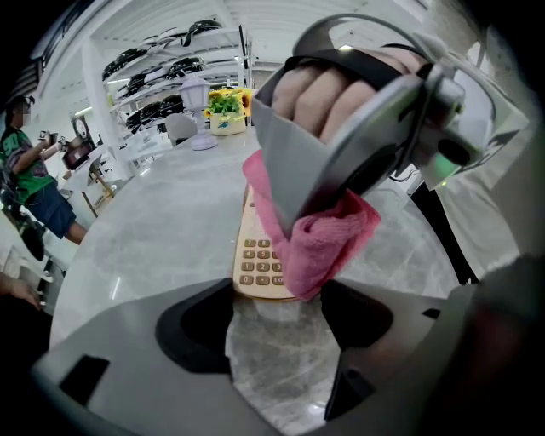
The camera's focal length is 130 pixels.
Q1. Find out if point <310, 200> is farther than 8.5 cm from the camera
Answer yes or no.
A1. No.

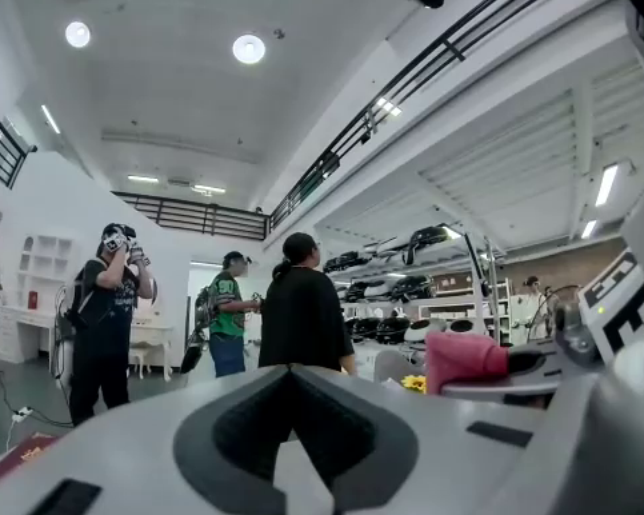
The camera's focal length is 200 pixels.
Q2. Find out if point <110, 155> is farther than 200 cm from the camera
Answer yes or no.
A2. Yes.

